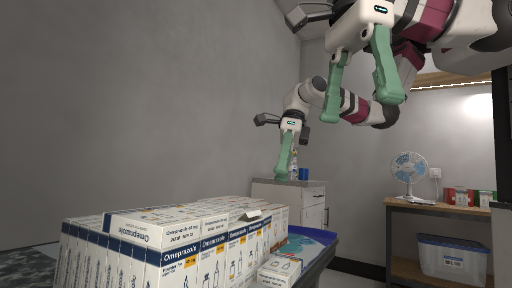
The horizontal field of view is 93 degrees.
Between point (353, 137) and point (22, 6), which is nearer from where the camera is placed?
point (22, 6)

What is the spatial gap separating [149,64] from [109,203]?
623 millimetres

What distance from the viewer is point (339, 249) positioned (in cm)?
240.5

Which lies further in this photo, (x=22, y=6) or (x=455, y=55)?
(x=22, y=6)

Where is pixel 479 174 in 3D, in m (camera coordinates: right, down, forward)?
(1.810, 0.247, 1.967)

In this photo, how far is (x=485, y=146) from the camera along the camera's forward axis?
1.971 metres

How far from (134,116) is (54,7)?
1.428 ft

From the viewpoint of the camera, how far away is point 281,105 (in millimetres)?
2412

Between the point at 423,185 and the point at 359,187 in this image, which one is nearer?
the point at 423,185

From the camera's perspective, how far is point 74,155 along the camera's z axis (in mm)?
848

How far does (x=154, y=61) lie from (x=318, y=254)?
1.052 meters

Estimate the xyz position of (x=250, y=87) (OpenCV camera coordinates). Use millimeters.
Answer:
(-43, -440, 1891)

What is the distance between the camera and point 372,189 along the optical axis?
2331 millimetres

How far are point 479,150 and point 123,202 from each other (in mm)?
2577

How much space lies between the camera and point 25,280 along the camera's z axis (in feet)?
1.392

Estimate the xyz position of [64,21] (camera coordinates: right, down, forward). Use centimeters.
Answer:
(-64.9, -41.5, 82.3)

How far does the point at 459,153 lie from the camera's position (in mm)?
2046

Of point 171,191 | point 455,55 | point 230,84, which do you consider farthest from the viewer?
point 230,84

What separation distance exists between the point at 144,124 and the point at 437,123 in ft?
7.738

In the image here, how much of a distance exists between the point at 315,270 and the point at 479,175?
6.959ft

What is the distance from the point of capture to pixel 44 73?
30.54 inches

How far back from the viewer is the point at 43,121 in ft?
2.537

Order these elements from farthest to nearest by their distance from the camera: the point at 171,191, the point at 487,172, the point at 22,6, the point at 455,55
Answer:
the point at 487,172 > the point at 171,191 > the point at 22,6 > the point at 455,55
